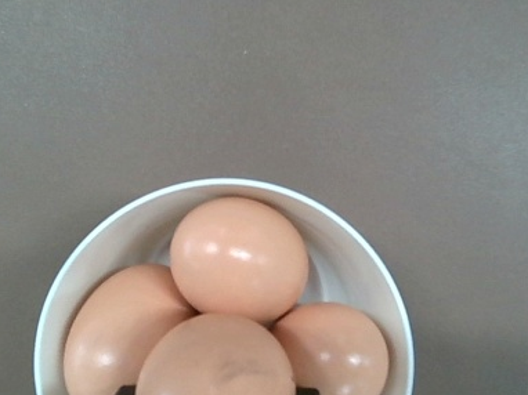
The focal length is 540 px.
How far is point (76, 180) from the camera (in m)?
0.207
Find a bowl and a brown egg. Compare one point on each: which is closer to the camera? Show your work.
Bowl: pixel (350, 275), depth ≈ 18.5 cm
Brown egg: pixel (239, 258), depth ≈ 15.8 cm
Depths: 15.8 < 18.5
Answer: brown egg
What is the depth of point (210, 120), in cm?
20.7
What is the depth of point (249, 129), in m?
0.208
